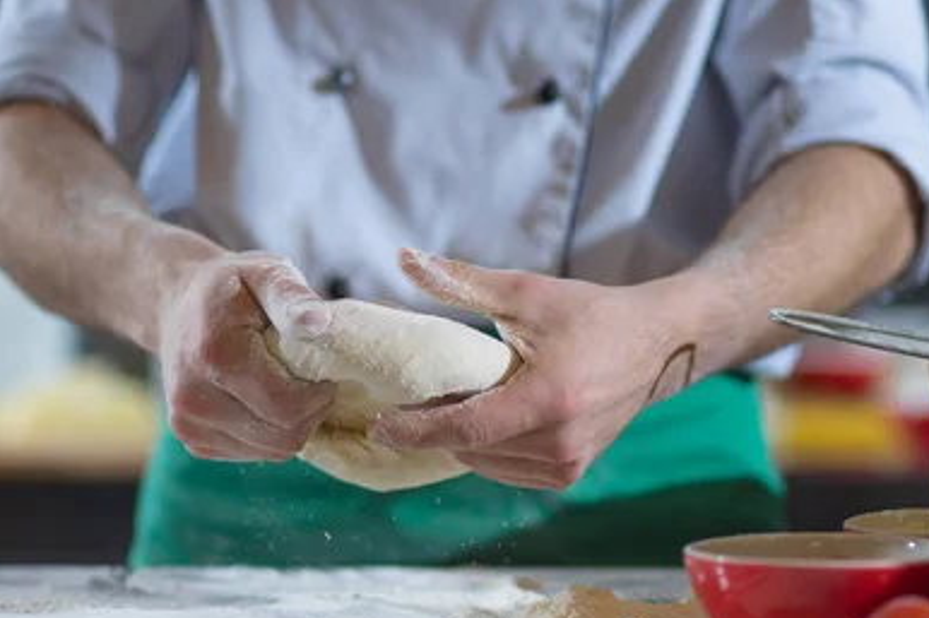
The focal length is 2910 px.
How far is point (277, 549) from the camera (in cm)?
183.8
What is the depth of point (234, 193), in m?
1.880
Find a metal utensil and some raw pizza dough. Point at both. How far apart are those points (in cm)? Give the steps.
Metal utensil: at (922, 345), depth ≈ 156.7 cm
Raw pizza dough: at (388, 383), depth ≈ 152.8 cm
Offset across the image ≈ 28.8 cm
Depth offset = 156.7 - 152.8 = 3.9 cm
Total distance = √(offset across the image² + depth offset²) = √(28.8² + 3.9²) = 29.1 cm
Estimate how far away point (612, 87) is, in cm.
184.9
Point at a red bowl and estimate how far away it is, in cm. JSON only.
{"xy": [809, 587], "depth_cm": 139.4}
